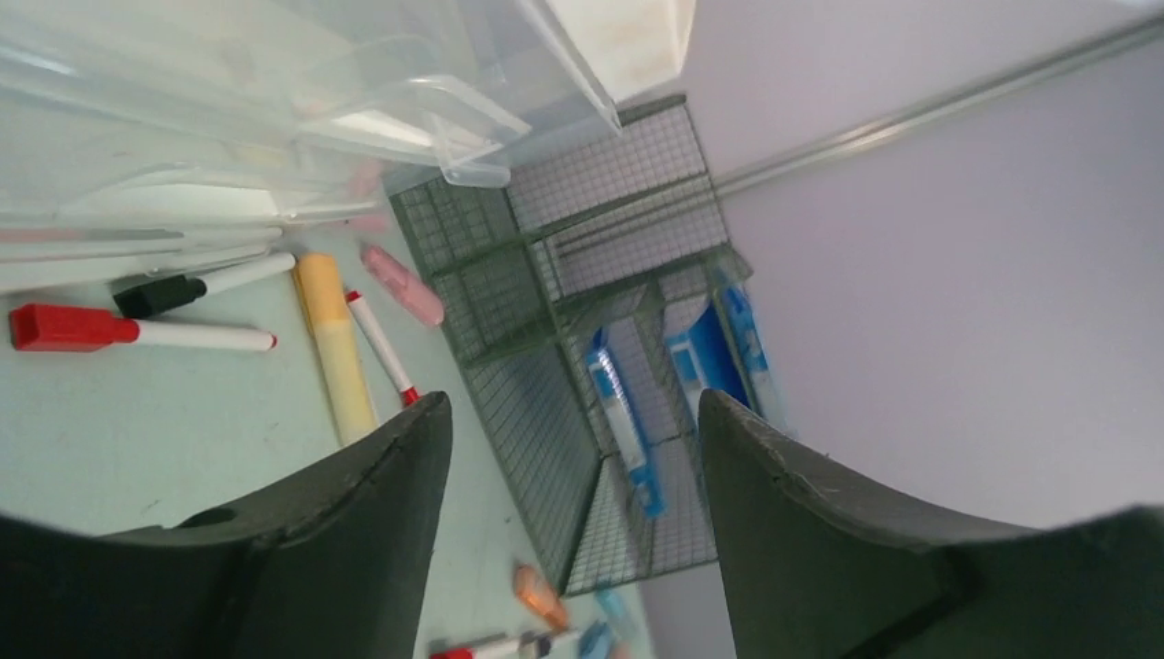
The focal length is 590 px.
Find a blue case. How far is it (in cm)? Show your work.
Location: (600, 357)
Endpoints: (593, 338), (659, 515)
Apparent size = sqrt((659 - 593)**2 + (515 - 338)**2) = 189 px
Actual size ~ 16.8 cm
Depth = focal length * actual size / apparent size = 590 * 16.8 / 189 = 52.4 cm
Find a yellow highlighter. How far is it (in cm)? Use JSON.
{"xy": [317, 273], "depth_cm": 31.9}
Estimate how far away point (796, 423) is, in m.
0.827
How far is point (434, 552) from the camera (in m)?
0.367
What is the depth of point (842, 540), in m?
0.065
